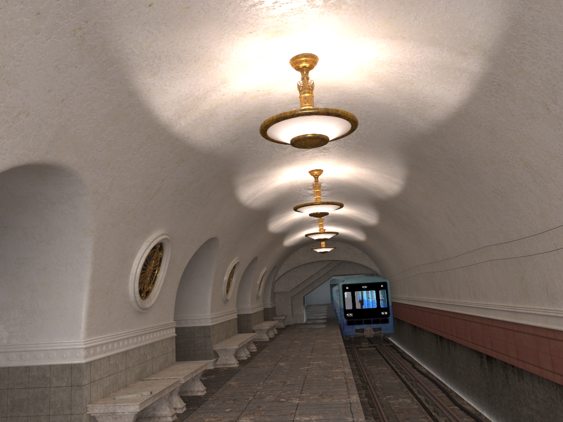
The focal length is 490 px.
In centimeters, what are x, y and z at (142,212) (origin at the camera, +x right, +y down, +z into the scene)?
(-181, 3, 634)

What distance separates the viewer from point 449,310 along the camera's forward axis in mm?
11320

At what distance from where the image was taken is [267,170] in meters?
8.91

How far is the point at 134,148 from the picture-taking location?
17.0 feet

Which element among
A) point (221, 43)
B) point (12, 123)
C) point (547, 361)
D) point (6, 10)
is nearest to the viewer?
point (6, 10)

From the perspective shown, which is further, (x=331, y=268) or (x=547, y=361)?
(x=331, y=268)

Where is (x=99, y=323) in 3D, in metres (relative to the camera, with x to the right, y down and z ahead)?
(-2.20, 1.36, 5.91)

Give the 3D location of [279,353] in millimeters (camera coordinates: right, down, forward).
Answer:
(-52, 3888, 13287)

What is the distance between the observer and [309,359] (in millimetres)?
11860

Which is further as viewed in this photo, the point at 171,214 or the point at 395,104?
the point at 171,214

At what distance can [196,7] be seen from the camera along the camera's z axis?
3839 millimetres

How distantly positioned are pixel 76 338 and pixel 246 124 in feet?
11.0

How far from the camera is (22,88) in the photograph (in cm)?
342

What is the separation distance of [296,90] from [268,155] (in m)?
2.34

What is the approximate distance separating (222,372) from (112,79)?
7.97 m

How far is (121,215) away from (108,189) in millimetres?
656

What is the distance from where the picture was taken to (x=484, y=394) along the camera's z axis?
31.4 feet

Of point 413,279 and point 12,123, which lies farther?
point 413,279

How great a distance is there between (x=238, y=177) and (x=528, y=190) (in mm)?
4559

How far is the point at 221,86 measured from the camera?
5.23 meters

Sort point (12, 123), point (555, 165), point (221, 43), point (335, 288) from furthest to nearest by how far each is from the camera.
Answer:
point (335, 288) → point (555, 165) → point (221, 43) → point (12, 123)

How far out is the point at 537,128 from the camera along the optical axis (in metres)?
4.68

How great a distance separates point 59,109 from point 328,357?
31.4ft
